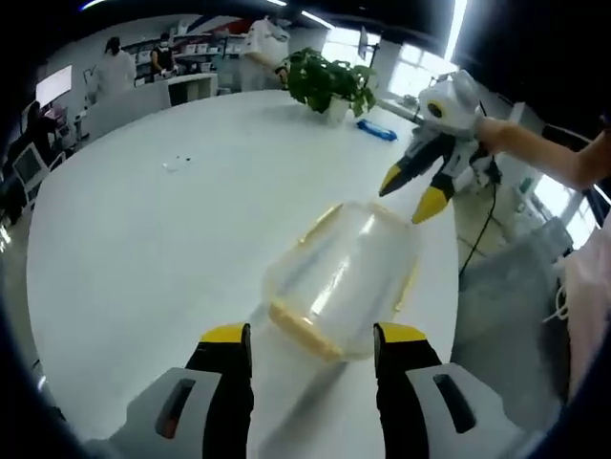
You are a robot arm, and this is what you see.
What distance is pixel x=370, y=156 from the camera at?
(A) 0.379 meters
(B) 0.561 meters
(B) 0.561 meters
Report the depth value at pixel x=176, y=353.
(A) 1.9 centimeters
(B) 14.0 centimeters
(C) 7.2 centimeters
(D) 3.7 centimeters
(B) 14.0 centimeters
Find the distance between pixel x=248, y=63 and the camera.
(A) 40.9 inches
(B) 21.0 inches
(A) 40.9 inches
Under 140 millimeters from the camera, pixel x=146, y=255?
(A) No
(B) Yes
(A) No
